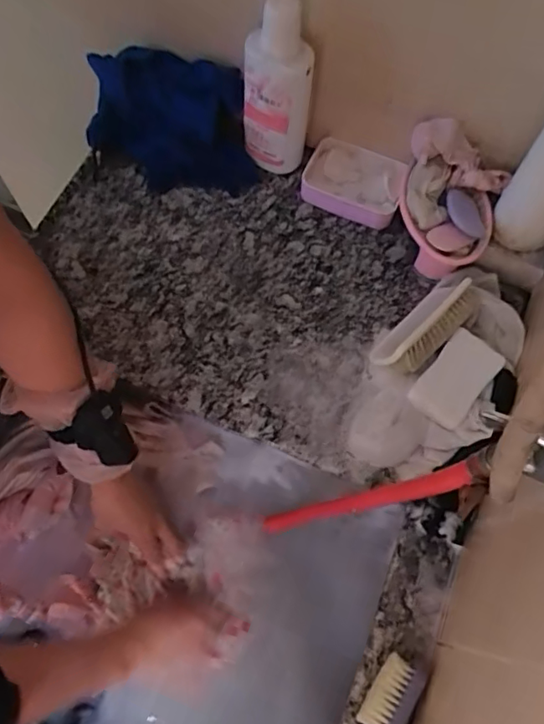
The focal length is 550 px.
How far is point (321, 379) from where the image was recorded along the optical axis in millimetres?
639

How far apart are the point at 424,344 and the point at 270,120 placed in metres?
0.32

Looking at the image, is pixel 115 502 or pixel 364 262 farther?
pixel 364 262

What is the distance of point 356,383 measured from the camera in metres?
0.64

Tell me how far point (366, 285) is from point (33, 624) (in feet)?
1.82

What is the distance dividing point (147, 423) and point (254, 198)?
0.33m

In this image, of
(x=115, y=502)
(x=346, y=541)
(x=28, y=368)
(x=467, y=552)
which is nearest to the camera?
(x=28, y=368)

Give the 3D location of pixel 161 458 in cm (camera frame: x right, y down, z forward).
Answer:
(-14.1, 12.3, 70.6)

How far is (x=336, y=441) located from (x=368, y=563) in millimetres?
179

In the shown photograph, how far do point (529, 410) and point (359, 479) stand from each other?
33.9 cm

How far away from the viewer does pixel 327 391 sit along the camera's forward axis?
2.046 ft

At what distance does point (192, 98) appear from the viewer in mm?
697

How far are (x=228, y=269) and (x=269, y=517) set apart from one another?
0.31m

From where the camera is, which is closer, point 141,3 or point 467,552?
point 467,552

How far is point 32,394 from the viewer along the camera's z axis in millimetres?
495

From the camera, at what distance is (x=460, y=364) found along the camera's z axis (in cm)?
61.9

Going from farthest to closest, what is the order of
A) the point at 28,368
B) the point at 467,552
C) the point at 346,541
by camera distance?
1. the point at 346,541
2. the point at 467,552
3. the point at 28,368

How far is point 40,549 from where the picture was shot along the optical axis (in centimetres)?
66.4

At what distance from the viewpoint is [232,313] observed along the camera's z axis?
664 millimetres

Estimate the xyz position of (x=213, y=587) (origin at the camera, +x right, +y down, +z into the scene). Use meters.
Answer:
(-0.068, 0.263, 0.647)

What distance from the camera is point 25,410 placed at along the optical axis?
0.50 meters

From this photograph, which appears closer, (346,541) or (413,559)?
(413,559)

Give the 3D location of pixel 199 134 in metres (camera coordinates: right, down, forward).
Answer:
(-0.093, -0.294, 0.714)
